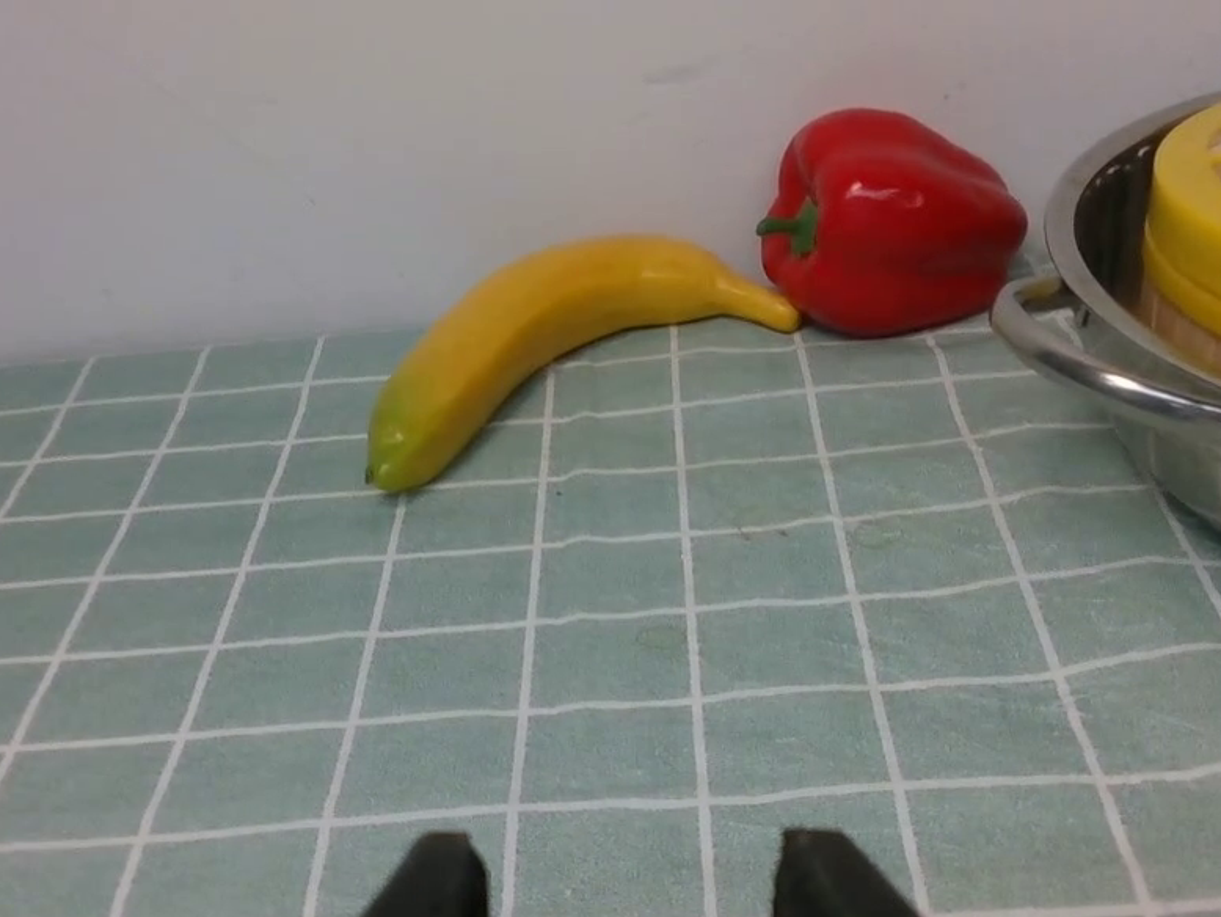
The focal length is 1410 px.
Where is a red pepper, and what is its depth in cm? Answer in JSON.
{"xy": [895, 222], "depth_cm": 51.6}
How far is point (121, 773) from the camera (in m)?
0.386
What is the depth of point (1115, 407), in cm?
36.0
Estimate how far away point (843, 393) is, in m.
0.511
